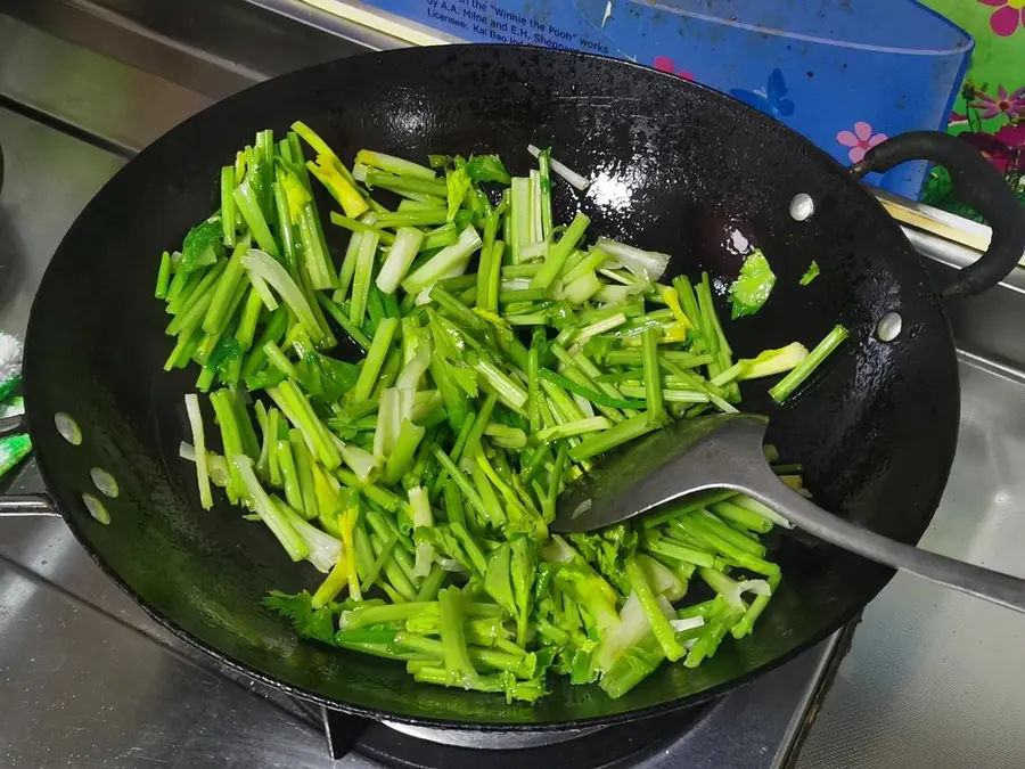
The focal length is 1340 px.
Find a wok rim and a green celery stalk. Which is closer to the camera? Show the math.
Wok rim: pixel (426, 720), depth ≈ 47.0 cm
Green celery stalk: pixel (654, 611), depth ≈ 52.7 cm
Compare the depths: 47.0 < 52.7
Closer to the camera: wok rim
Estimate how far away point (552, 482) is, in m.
0.573
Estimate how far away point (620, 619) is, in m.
0.529
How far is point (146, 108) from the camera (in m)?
0.783
